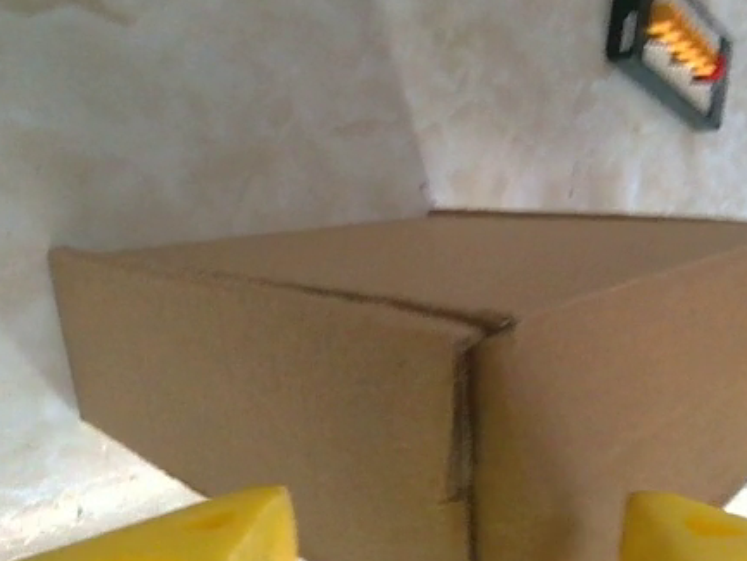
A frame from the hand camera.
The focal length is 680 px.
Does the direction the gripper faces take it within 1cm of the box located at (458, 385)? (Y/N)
N
